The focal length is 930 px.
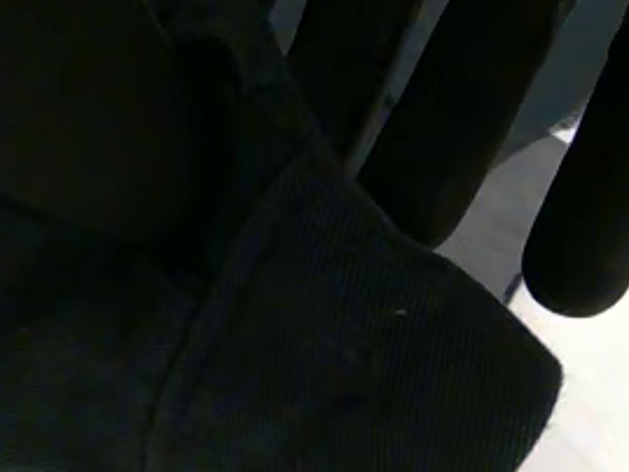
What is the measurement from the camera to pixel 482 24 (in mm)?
139

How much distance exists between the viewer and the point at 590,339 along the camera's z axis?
26.1cm

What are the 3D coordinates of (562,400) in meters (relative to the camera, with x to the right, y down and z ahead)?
(0.065, 0.043, 0.242)

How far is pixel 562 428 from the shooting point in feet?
0.772

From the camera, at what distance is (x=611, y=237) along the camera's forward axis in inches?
5.30

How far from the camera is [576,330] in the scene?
0.262m

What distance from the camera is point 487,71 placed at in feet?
0.458

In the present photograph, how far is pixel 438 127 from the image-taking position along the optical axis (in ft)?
0.462

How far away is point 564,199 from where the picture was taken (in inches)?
5.41

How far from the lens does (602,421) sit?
24.2 centimetres
